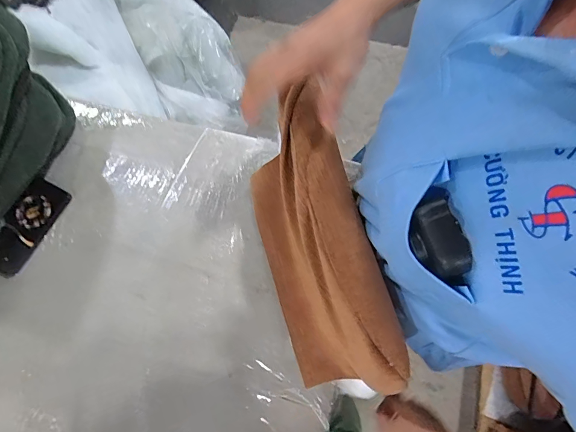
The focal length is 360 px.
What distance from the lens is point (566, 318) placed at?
0.18m

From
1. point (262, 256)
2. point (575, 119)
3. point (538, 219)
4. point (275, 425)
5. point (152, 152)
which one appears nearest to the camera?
point (575, 119)

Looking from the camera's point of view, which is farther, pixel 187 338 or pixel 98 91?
pixel 98 91

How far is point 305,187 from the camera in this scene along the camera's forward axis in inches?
16.94

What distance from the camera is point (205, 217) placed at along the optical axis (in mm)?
641

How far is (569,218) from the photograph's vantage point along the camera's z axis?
17.1cm

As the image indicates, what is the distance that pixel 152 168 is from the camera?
666 millimetres

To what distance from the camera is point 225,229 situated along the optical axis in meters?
0.63

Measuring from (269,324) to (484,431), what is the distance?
941 millimetres

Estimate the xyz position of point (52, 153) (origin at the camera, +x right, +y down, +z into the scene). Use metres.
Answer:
(-0.425, -0.112, 0.650)

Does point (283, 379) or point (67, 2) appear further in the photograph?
point (67, 2)

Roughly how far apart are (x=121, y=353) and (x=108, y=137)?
39.1cm

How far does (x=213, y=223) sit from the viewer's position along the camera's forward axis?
637mm

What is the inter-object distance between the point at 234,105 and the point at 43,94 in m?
0.81

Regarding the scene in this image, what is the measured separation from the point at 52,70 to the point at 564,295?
1.41 m

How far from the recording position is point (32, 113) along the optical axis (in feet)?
2.01

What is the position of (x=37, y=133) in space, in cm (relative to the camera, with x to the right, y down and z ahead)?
(-42.8, -14.1, 61.5)

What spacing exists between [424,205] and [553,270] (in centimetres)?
7.5

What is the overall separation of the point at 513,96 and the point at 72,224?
661 mm

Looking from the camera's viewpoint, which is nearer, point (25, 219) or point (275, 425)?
point (275, 425)

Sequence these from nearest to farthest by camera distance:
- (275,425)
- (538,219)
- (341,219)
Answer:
(538,219) → (341,219) → (275,425)

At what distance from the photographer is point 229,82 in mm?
1372

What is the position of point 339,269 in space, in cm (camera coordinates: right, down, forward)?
(5.4, 5.6, 38.0)
